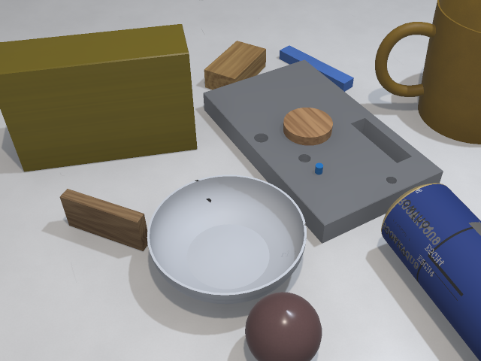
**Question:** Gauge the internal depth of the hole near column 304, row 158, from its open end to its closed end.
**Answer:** 0.007 m

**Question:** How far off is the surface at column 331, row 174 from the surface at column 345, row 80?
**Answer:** 0.140 m

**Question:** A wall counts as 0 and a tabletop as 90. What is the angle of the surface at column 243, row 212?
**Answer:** 58°

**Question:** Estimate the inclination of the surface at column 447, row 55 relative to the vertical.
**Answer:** 2°

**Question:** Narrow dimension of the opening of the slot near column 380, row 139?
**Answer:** 0.015 m

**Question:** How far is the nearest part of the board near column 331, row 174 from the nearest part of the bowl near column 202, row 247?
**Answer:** 0.012 m

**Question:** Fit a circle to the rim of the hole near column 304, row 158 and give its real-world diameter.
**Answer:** 0.009 m

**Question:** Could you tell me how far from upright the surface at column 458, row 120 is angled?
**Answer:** 4°

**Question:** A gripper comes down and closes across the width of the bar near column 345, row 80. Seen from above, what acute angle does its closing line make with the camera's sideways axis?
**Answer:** 42°

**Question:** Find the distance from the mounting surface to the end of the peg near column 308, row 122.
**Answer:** 0.008 m

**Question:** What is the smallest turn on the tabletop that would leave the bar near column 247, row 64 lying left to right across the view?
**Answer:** 60°

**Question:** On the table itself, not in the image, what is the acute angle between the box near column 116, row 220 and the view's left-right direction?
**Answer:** 23°

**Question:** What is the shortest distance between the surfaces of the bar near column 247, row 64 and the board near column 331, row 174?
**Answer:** 0.003 m

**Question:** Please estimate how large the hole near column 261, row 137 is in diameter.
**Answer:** 0.011 m

